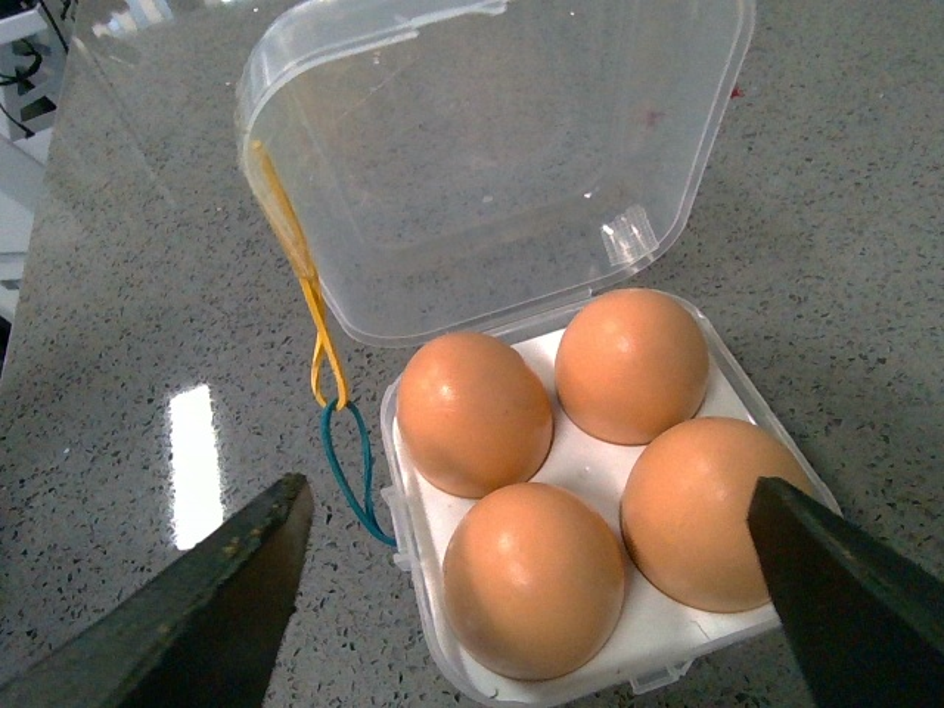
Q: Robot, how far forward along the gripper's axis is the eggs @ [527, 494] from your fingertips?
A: 0.7 inches
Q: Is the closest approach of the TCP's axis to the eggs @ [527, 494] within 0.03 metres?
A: yes
